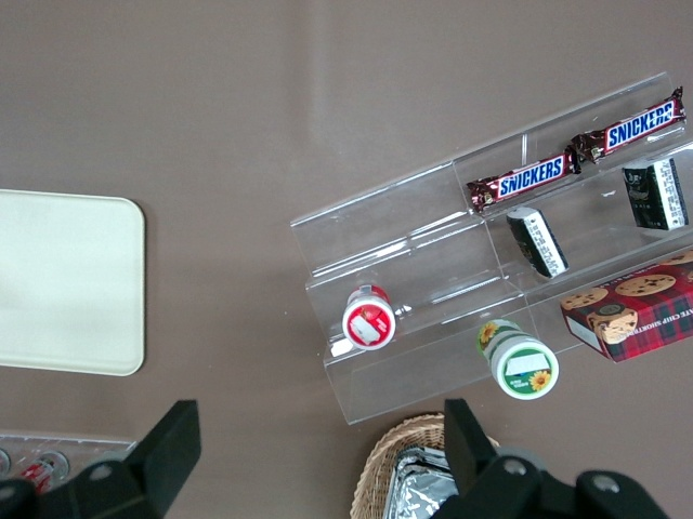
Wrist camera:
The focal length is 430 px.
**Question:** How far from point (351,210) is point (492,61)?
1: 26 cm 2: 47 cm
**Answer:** 1

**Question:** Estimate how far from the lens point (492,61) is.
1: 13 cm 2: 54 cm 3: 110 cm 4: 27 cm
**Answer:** 2

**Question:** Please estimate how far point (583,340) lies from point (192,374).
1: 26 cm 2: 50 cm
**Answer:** 2

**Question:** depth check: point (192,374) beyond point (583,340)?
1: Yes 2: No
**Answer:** 1

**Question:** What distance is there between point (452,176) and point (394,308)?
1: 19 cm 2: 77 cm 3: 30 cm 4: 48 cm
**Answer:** 1

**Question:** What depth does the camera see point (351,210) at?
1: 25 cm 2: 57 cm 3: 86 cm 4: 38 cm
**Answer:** 2

